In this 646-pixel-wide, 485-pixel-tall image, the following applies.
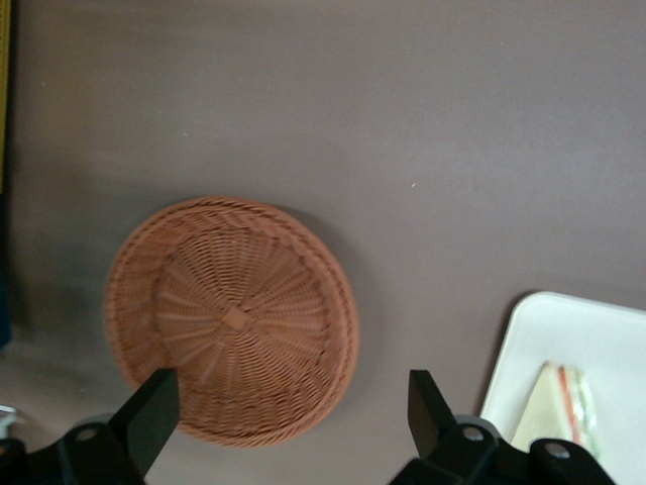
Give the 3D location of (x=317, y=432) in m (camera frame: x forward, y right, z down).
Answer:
(0.504, -0.011, 0.239)

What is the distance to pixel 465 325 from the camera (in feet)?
1.486

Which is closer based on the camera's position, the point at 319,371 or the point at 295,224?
the point at 295,224

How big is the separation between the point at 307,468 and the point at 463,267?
33.4cm

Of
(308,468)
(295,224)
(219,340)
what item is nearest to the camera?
(295,224)

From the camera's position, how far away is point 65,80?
454mm

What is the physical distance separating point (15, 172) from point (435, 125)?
0.508 m

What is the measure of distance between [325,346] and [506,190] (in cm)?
26.5

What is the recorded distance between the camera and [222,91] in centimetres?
43.5

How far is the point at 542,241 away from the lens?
425 millimetres

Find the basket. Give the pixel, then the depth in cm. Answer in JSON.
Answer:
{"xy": [234, 317], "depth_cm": 46.7}

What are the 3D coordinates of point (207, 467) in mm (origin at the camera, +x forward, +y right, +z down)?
(535, -163, 302)

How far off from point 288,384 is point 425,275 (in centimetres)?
21.1

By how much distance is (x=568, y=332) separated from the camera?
438 millimetres

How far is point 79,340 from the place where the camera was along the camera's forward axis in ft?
1.705

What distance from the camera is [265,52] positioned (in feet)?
1.384

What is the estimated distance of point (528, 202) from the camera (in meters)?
0.419

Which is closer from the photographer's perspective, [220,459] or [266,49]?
[266,49]
